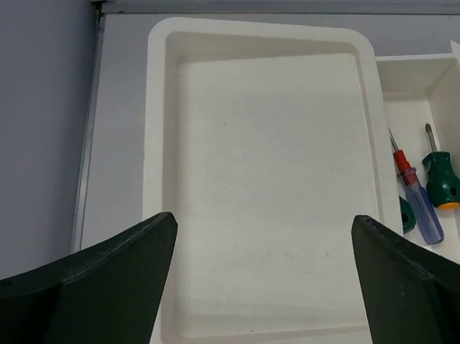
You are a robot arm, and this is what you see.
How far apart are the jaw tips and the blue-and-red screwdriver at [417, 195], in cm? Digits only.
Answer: 25.5
